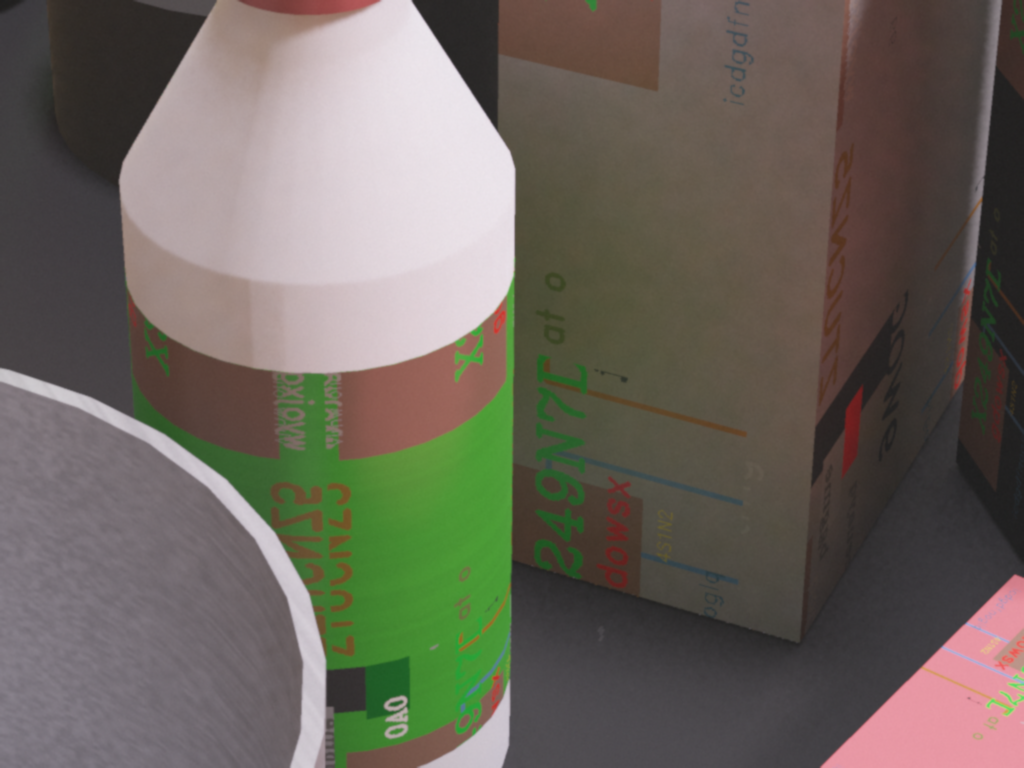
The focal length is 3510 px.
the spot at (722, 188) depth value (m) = 0.58
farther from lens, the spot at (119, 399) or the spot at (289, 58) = spot at (119, 399)
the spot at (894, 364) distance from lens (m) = 0.64
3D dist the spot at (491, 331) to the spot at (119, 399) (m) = 0.16
